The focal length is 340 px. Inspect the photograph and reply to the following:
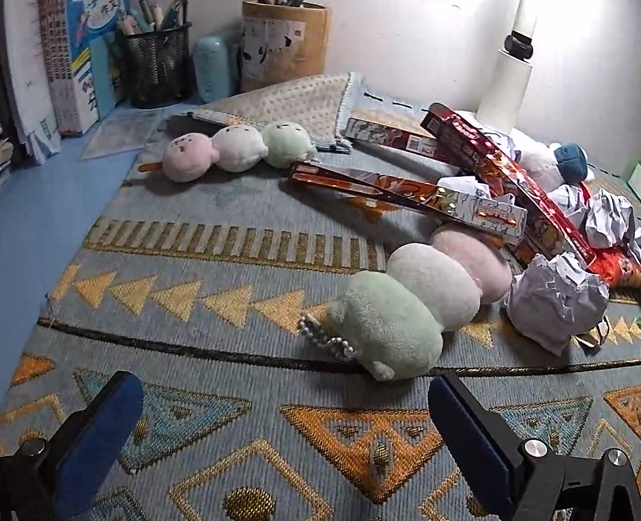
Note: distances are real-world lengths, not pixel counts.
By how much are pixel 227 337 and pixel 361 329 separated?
6.3 cm

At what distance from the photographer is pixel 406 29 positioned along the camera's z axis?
34.4 cm

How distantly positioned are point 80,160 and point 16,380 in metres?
0.220

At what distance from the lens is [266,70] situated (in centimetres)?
31.0

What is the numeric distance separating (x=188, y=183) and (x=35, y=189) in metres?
0.151

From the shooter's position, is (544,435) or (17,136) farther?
(17,136)

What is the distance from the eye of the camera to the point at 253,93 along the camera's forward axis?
28.2 cm

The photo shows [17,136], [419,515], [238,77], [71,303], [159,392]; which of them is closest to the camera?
[419,515]

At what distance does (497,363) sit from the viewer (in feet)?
0.528

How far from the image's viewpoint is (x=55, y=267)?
163 millimetres

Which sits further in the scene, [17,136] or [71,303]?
[17,136]

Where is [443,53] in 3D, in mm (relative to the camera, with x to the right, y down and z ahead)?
(165, -266, 363)

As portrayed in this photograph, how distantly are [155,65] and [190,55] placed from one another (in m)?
0.051

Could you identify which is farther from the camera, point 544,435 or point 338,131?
point 338,131

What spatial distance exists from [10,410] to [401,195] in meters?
0.245

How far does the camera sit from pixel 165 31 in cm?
28.3

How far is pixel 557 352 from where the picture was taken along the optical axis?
0.536 ft

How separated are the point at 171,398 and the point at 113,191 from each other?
0.564 feet

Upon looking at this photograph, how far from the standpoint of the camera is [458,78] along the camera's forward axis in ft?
1.266

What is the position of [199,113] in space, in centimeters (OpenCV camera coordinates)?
(-9.7, -12.3, 25.2)

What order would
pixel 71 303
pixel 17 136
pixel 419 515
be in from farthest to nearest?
pixel 17 136, pixel 71 303, pixel 419 515

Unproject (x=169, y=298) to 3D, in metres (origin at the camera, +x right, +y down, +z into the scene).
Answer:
(-0.077, 0.019, 0.163)

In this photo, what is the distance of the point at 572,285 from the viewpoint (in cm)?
14.7
